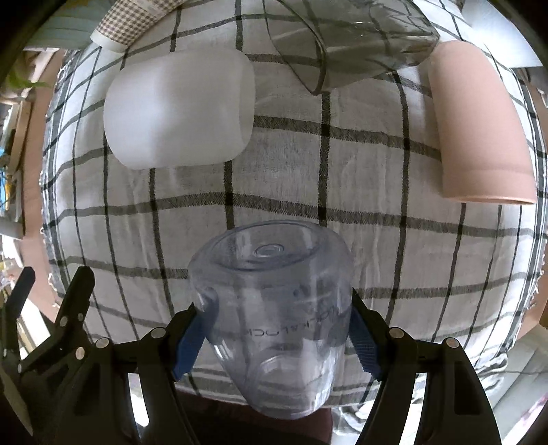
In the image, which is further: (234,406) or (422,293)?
(234,406)

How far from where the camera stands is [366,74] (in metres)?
0.10

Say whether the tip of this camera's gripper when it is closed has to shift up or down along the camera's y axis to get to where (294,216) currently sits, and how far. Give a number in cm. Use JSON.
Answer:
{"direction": "up", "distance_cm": 4.8}

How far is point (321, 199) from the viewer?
12.6 centimetres

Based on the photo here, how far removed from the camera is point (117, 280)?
0.15 metres

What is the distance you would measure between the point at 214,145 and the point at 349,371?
0.643 feet

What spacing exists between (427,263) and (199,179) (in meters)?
0.17

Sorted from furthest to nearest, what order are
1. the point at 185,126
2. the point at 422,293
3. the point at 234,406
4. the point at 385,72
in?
1. the point at 234,406
2. the point at 422,293
3. the point at 385,72
4. the point at 185,126

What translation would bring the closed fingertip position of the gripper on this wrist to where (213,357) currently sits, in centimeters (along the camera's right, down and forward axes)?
(-5.8, 7.3, 3.1)

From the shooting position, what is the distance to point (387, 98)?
107 mm

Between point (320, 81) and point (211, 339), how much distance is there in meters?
0.16

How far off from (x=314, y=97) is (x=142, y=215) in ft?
0.48

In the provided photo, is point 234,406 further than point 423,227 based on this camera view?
Yes

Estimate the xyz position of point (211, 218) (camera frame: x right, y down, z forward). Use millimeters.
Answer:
(-43, -11, 134)

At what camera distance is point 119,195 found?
136mm

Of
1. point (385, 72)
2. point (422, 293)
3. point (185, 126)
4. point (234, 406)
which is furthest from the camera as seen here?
point (234, 406)

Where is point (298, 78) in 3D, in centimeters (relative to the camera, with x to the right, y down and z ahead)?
(1.4, -10.2, 11.0)

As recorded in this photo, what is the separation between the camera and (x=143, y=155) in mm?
81

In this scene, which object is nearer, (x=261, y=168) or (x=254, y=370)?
(x=254, y=370)

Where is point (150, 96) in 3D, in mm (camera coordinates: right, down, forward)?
(-52, -58, 61)

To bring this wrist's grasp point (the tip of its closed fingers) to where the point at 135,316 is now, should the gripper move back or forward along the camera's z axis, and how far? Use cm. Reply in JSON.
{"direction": "forward", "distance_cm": 3.1}

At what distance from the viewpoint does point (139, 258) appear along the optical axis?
0.15m

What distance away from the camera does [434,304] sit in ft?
0.44

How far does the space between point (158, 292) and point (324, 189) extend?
0.15m

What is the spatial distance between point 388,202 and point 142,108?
5.70 inches

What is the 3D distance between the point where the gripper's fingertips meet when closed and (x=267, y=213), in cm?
5.1

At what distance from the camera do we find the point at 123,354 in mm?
61
